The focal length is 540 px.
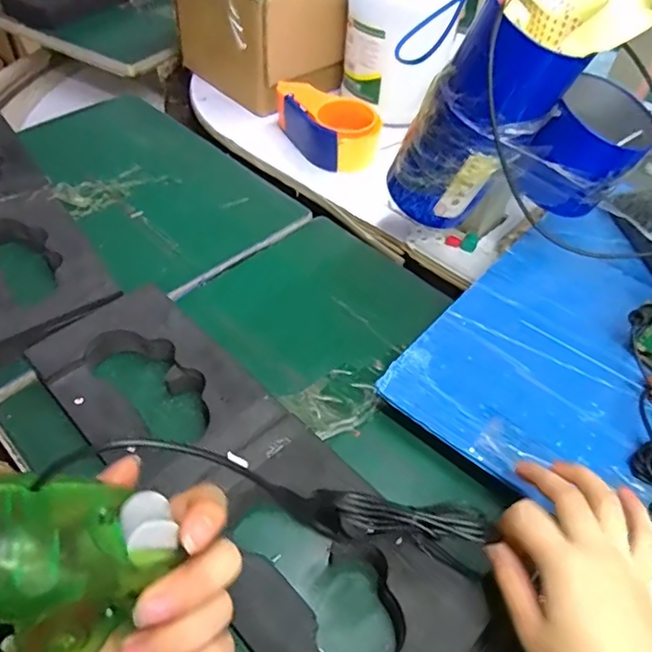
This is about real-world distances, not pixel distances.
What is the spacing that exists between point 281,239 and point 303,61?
302 mm

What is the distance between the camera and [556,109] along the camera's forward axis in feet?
1.495

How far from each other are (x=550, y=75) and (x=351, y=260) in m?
0.252

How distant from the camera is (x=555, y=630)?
28.0 cm

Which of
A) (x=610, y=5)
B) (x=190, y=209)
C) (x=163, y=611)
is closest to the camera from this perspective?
(x=163, y=611)

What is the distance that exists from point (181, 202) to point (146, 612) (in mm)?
532

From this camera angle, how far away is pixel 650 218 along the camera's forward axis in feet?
1.824

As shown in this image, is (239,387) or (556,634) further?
(239,387)

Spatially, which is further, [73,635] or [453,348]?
[453,348]

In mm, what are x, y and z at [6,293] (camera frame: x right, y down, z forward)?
(-299, -30, 507)

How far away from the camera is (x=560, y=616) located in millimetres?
281

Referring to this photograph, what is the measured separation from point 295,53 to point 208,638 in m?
0.716

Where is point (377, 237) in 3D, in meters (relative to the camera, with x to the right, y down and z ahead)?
(0.059, -0.101, 0.623)

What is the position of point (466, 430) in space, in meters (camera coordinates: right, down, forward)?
(0.110, 0.081, 0.422)

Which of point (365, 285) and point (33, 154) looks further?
point (33, 154)

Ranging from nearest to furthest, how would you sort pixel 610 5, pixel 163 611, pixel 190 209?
pixel 163 611, pixel 610 5, pixel 190 209

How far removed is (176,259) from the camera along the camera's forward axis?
59.0cm

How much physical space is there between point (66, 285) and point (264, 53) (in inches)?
15.91

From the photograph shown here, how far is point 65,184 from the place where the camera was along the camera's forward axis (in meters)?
0.637

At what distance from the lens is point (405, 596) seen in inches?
13.42

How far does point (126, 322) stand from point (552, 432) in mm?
370

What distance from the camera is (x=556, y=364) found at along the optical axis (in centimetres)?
46.8

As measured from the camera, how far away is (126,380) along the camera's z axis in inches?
18.60
